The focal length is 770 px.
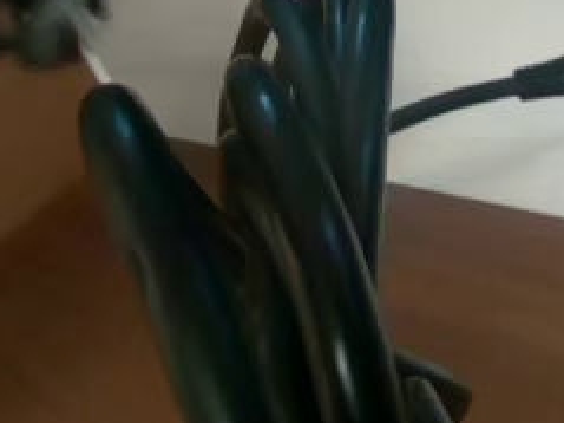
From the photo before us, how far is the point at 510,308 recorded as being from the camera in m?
0.670

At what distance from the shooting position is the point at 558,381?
597 millimetres

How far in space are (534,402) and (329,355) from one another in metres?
0.573

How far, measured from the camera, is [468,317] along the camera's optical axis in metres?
0.682

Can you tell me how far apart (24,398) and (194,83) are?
1.375ft

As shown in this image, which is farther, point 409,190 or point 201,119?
point 201,119

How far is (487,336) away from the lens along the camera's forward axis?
658 millimetres

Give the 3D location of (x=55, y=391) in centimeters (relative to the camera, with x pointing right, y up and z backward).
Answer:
(-22.6, -18.0, -82.6)

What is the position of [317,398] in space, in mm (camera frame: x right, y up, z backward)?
(4, -18, -75)

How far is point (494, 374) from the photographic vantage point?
627 millimetres

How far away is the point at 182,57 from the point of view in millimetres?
979

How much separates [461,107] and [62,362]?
0.496 meters

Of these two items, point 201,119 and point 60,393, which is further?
point 201,119

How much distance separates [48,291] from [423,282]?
0.475 m

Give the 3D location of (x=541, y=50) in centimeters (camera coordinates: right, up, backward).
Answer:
(21.4, 13.1, -60.2)

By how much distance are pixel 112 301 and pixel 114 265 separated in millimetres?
64

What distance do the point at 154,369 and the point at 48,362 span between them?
0.464 feet

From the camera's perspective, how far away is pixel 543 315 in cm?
65.1

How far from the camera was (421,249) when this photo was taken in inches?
30.39

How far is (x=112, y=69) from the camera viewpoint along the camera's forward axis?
44.38 inches
